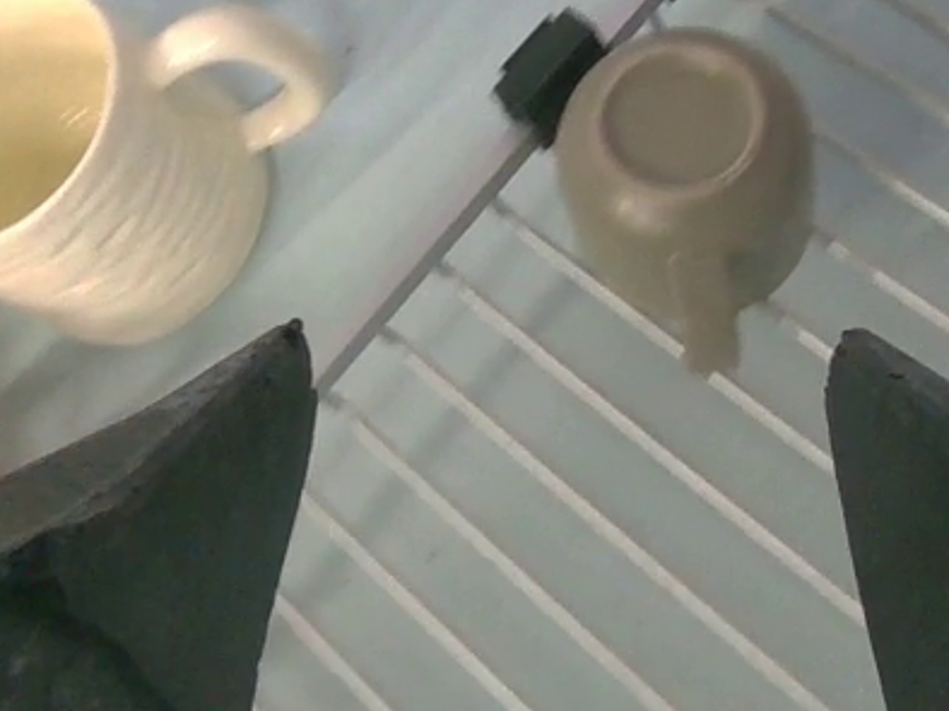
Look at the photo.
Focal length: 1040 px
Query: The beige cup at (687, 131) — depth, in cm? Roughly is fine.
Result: 24 centimetres
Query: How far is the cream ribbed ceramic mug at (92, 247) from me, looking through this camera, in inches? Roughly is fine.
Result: 12 inches
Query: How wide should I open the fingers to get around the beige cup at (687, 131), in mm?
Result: 71 millimetres
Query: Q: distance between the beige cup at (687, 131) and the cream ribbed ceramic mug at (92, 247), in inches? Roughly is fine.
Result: 7 inches
